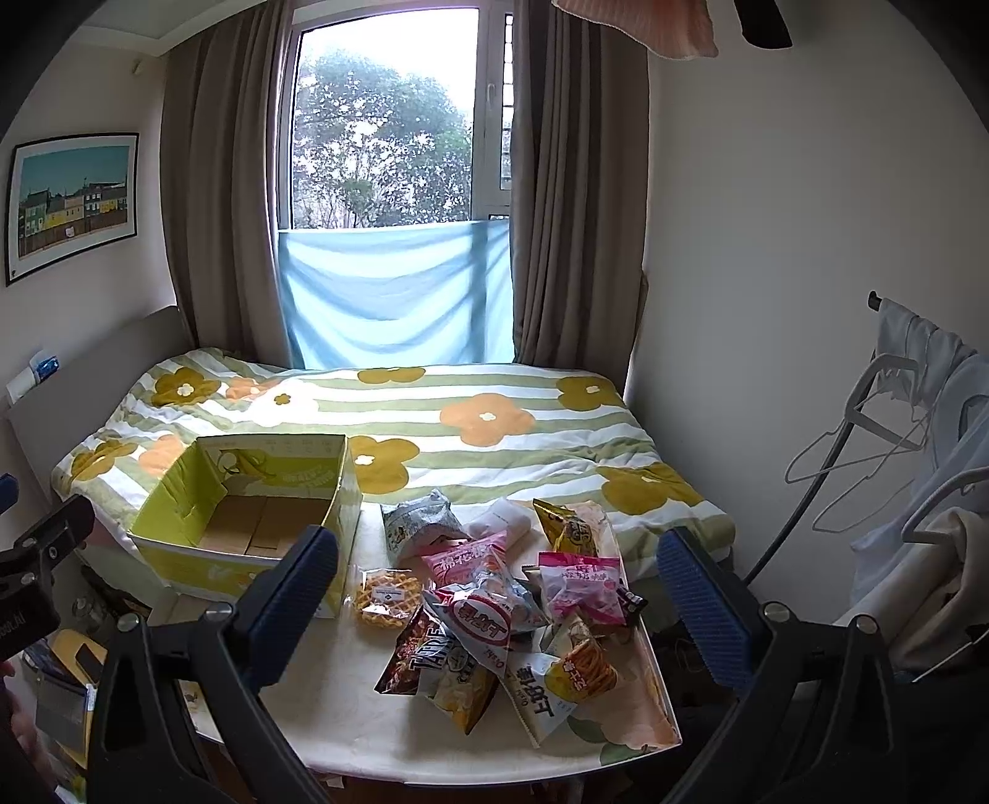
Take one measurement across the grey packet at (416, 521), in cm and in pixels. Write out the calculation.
Physical size: about 6.3 cm
Endpoints: (408, 501), (427, 546)
Size in the image = sqrt((427 - 408)^2 + (546 - 501)^2) = 49 px
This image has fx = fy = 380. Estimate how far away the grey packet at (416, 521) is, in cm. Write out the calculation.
Distance from the camera = focal length * physical size / size in the image = 380 * 6.3 / 49 = 48.9 cm
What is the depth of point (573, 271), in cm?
131.3
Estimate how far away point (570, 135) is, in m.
1.04
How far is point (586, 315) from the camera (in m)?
1.43
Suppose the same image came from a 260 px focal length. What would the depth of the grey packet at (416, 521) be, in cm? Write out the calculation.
Distance from the camera = focal length * physical size / size in the image = 260 * 6.3 / 49 = 33.4 cm
